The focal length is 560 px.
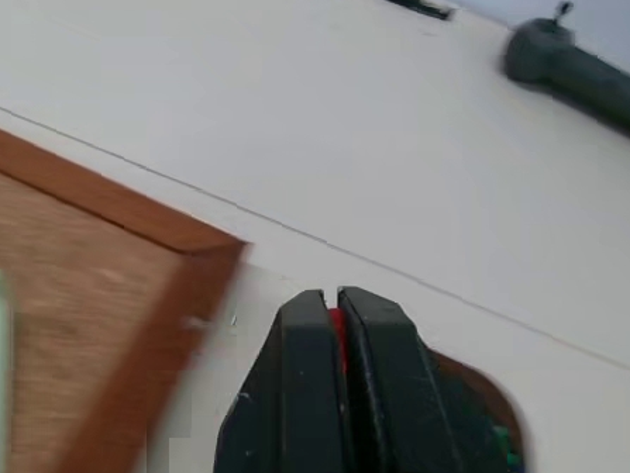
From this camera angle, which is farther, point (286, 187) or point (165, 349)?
point (286, 187)

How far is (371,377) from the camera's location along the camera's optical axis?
0.069 metres

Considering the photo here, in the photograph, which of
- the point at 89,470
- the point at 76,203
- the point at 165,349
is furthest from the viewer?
the point at 76,203

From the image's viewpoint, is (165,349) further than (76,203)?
No

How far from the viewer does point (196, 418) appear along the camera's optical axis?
159 mm

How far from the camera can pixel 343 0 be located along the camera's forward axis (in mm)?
444

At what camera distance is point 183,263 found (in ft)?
0.596

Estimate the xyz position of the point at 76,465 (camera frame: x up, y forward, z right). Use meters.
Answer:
(-0.055, 0.126, -0.057)

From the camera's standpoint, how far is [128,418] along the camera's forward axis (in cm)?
13.9

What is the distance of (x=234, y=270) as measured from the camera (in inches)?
7.89

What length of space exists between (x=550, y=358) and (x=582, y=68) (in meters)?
0.292

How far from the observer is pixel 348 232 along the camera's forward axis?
0.821ft

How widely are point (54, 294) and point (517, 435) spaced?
169 millimetres

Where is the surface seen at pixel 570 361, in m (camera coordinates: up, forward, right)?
(-0.056, 0.250, 0.113)

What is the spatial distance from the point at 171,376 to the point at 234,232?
7.8cm

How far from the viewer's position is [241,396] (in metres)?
0.069

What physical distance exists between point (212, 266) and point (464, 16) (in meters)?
0.446
